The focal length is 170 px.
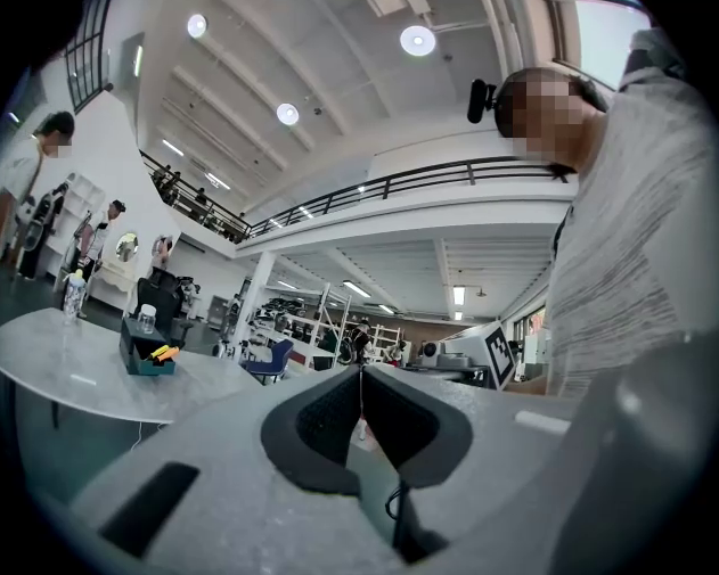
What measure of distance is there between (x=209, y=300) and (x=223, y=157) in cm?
576.6

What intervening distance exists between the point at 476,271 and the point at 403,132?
3551 mm

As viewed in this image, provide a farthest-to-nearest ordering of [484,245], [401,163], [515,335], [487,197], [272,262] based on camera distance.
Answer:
[515,335] > [272,262] > [401,163] > [484,245] > [487,197]

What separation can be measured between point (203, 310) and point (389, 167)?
7.19 m

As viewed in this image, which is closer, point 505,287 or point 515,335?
point 505,287

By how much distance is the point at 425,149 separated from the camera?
2.67 meters

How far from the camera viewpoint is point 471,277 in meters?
3.15

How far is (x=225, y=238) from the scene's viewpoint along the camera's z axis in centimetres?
468.4

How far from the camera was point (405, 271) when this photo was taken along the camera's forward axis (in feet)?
12.28

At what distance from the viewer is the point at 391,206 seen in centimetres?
199.1

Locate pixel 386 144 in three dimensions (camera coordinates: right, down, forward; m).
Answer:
(0.642, -3.382, 3.288)

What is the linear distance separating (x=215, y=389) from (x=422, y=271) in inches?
142.68

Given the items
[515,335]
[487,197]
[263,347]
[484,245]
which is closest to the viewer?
[487,197]

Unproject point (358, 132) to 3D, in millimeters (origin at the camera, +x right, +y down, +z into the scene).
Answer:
(-41, -4499, 3935)

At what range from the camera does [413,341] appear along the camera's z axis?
20.466ft

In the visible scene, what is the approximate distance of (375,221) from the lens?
2.17 meters

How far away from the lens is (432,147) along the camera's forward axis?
2.60 metres

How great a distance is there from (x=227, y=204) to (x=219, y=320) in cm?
529.5

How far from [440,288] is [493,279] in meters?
1.33

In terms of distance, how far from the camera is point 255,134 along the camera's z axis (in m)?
4.14

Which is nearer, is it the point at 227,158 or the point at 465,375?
the point at 465,375

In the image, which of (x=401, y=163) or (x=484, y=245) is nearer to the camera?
(x=484, y=245)

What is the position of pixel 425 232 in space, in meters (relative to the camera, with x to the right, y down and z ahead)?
(0.765, -0.631, 1.857)
